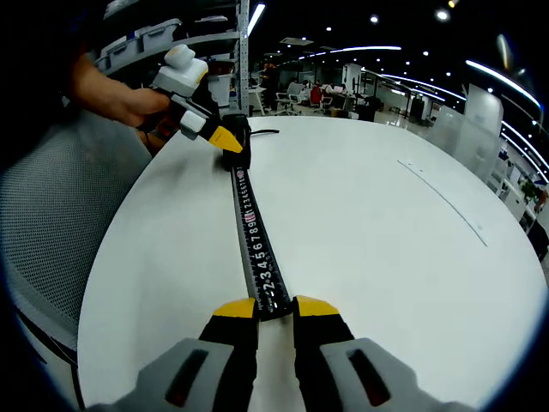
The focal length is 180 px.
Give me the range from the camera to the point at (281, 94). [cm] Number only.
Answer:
376.4
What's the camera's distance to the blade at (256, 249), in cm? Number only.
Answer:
15.6
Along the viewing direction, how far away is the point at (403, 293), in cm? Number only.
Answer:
12.7
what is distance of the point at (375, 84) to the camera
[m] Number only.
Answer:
4.094
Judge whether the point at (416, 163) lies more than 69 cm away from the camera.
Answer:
No
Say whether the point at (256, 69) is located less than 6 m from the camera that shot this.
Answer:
Yes
